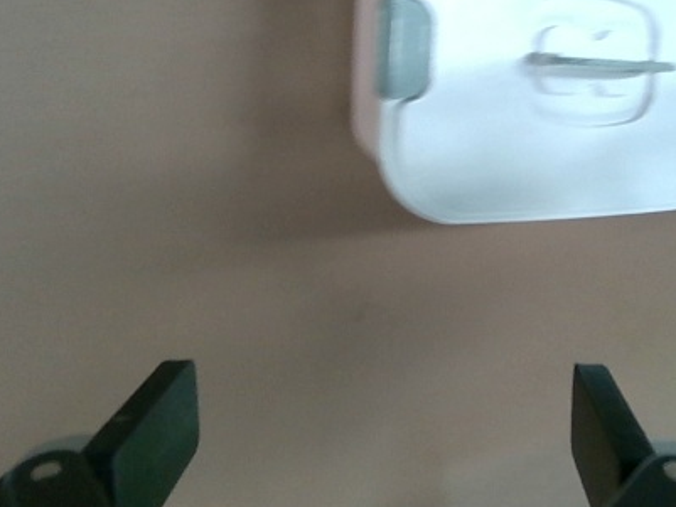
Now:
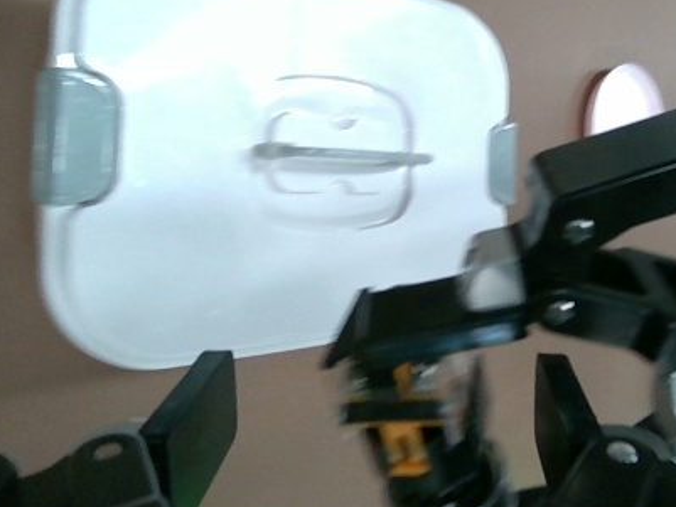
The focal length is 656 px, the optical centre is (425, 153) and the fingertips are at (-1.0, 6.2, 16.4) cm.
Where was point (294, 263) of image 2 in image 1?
[554, 151]
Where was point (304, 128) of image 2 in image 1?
[566, 39]
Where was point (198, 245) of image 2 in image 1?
[485, 133]
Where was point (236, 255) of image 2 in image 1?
[513, 142]
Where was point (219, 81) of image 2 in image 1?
[504, 1]
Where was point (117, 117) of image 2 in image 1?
[433, 33]
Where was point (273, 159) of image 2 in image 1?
[542, 66]
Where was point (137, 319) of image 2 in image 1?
[444, 187]
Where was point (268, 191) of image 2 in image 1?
[536, 92]
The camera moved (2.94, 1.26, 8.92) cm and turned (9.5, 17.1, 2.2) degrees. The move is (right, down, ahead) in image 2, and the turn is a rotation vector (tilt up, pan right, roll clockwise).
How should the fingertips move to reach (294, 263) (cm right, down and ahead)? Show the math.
Same point in image 1: (554, 151)
Lens distortion: small
Without the rotation = (554, 151) rotated by (-9.5, -17.1, -2.2) degrees = (358, 260)
Disparity in x = 358 − 294 = 64 px
Pixels from centre = 358 − 425 = -67 px
Depth = (focal length × move right − pixels from centre × move ahead) / disparity = (656 × 2.94 − (-67) × 8.92) / 64 = (1928.64 − (-597.64)) / 64 = 2526.28 / 64 = 39.5 cm
Right of the camera = (x − centre x) × depth / focal length = (294 − 425) × 39.5 / 656 = -7.9 cm
Down from the camera = (y − centre y) × depth / focal length = (263 − 153) × 39.5 / 656 = 6.6 cm
From the fingertips = (right, down, depth) − fingertips = (-7.9, 6.6, 39.5) − (-1.0, 6.2, 16.4) = (-6.9, 0.4, 23.1) cm
Between the fingers? no
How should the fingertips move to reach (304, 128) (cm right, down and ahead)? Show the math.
Same point in image 1: (566, 39)
Lens distortion: small
Without the rotation = (566, 39) rotated by (-9.5, -17.1, -2.2) degrees = (365, 149)
Disparity in x = 365 − 304 = 61 px
Pixels from centre = 365 − 425 = -60 px
Depth = (focal length × move right − pixels from centre × move ahead) / disparity = (656 × 2.94 − (-60) × 8.92) / 61 = (1928.64 − (-535.2)) / 61 = 2463.84 / 61 = 40.4 cm
Right of the camera = (x − centre x) × depth / focal length = (304 − 425) × 40.4 / 656 = -7.5 cm
Down from the camera = (y − centre y) × depth / focal length = (128 − 153) × 40.4 / 656 = -1.5 cm
From the fingertips = (right, down, depth) − fingertips = (-7.5, -1.5, 40.4) − (-1.0, 6.2, 16.4) = (-6.5, -7.7, 24.0) cm
Between the fingers? no
